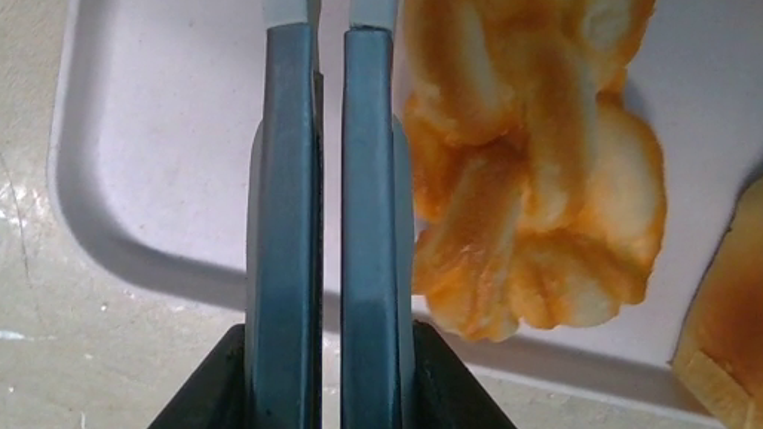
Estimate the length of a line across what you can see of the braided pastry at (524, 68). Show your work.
Actual size ≈ 5.6 cm
Edges: (408, 73), (628, 65)
Apparent size = sqrt((628 - 408)^2 + (73 - 65)^2) = 220 px
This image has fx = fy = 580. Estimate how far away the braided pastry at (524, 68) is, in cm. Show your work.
Distance from the camera = focal length * actual size / apparent size = 580 * 5.6 / 220 = 14.8 cm
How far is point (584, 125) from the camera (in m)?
0.139
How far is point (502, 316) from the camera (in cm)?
15.2
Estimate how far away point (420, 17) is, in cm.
13.9
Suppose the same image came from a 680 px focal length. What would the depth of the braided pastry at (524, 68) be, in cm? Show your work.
Distance from the camera = focal length * actual size / apparent size = 680 * 5.6 / 220 = 17.3 cm
